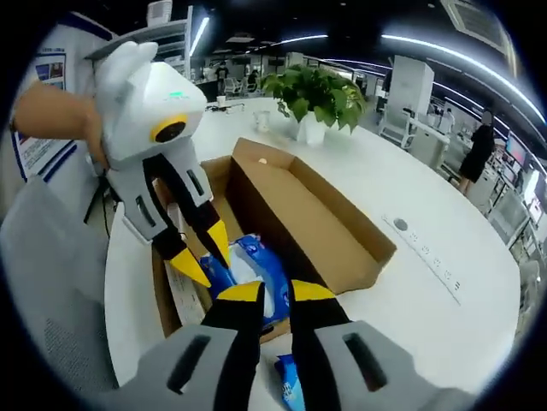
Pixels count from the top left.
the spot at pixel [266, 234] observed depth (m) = 0.247
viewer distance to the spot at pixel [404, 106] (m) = 3.450
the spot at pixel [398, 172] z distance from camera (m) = 0.533
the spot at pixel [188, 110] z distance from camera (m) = 0.089
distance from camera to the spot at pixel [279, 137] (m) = 0.668
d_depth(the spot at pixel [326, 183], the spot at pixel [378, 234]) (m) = 0.091
